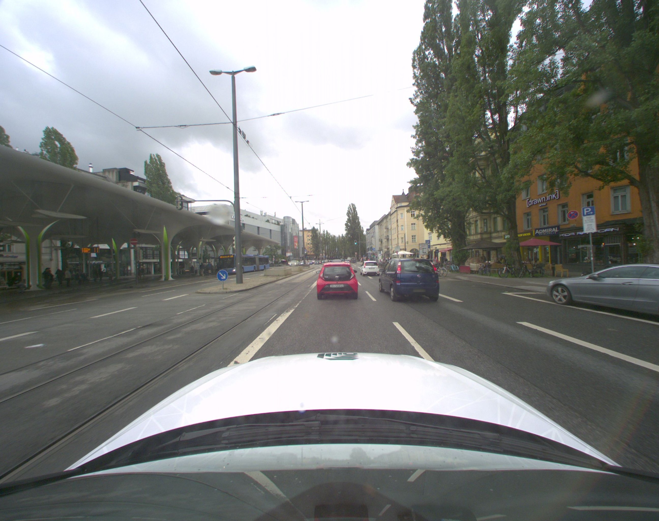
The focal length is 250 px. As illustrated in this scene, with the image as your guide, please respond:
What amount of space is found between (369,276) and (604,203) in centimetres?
1755

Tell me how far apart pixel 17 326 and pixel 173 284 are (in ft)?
57.5

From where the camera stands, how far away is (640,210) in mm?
10610

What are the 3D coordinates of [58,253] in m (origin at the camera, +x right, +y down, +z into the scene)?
(-49.41, -1.04, 44.26)

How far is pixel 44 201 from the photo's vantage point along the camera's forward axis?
18551 millimetres

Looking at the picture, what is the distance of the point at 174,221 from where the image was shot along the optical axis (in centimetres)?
2551

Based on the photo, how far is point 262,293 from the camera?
11.9 m

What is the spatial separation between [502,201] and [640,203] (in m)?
7.39

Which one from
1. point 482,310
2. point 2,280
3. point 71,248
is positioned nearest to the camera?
point 482,310

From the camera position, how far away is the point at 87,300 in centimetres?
1273

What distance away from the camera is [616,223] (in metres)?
16.5

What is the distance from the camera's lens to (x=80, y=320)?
6904 millimetres

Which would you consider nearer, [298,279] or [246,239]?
[298,279]

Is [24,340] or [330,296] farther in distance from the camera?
[330,296]

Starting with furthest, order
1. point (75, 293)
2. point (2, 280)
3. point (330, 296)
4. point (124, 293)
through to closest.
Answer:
point (2, 280), point (75, 293), point (124, 293), point (330, 296)

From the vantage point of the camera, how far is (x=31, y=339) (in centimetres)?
514

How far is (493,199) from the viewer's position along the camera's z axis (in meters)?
17.9

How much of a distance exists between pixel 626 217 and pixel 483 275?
9405mm

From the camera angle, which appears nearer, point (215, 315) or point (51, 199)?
point (215, 315)

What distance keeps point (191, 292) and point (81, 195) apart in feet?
52.5

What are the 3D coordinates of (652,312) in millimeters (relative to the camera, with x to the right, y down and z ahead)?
(7579, 1245, 5874)

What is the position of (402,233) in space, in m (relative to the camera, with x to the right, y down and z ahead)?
(21.48, -7.87, 77.70)

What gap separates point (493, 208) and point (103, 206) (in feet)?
107
